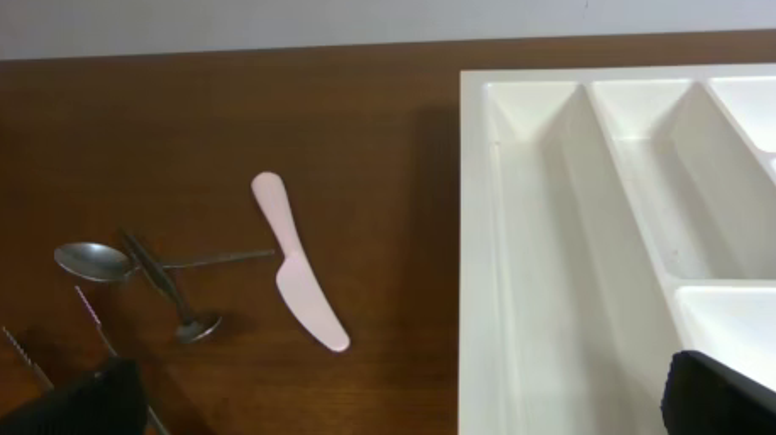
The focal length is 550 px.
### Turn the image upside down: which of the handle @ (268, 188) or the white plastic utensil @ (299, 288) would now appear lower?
the handle

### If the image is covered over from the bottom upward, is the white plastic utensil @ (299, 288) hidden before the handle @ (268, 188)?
yes

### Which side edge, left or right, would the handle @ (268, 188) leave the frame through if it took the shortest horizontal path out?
left

